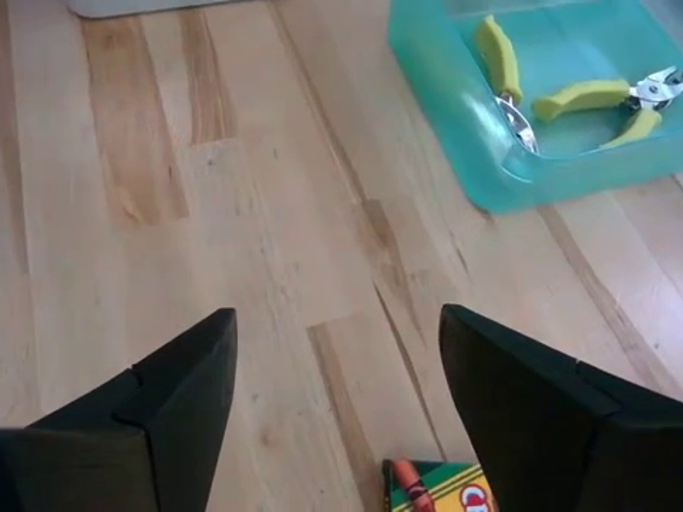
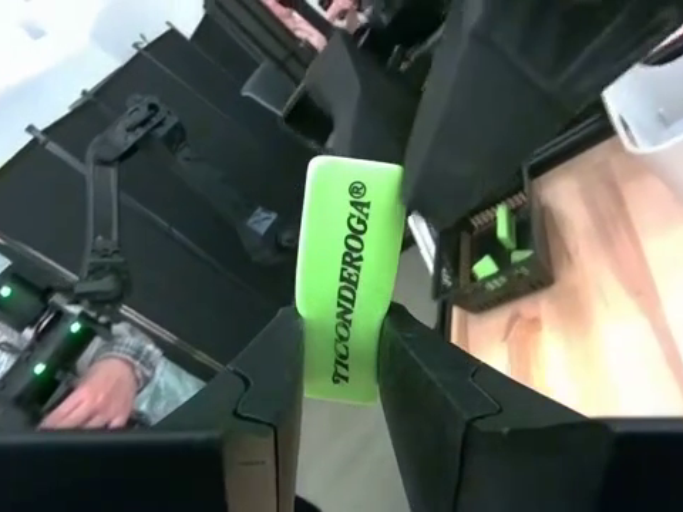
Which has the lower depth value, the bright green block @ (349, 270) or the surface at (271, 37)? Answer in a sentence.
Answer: The bright green block @ (349, 270) sits closer.
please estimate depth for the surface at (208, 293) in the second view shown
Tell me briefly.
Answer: Around 97.3 inches.
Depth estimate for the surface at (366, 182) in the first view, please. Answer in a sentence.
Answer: I'd say 11.3 inches.
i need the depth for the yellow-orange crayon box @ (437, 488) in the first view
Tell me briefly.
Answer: Estimated at 8.3 inches.
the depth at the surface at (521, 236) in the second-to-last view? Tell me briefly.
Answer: Roughly 11.3 inches from the viewpoint.
